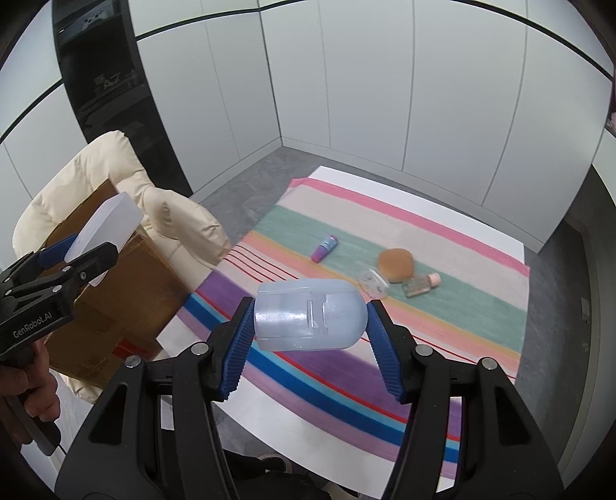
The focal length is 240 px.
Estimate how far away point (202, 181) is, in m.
1.254
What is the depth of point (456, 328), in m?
0.294
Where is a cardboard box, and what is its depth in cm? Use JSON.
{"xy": [120, 316], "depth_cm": 25.9}
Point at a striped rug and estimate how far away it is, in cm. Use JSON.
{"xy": [473, 316], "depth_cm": 29.9}
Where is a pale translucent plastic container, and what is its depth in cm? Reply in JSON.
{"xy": [308, 313], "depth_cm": 10.6}
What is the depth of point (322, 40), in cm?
86.9
